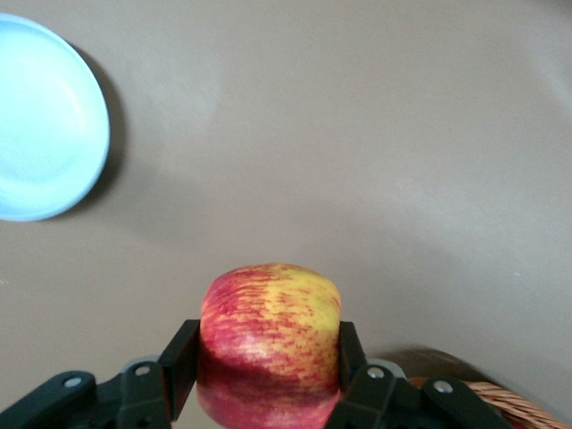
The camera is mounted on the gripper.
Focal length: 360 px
(1) depth of the spot at (x=29, y=54)
Solution: Approximately 36.4 cm.
(2) Report the depth value at the spot at (x=132, y=253).
Solution: That's 40.5 cm.
(3) How far is the spot at (x=176, y=173) from me, looking through this camera?
Solution: About 39.2 cm.
(4) Assess if the spot at (x=311, y=319) is at a larger distance from the camera than the spot at (x=458, y=67). (yes/no)
Solution: No
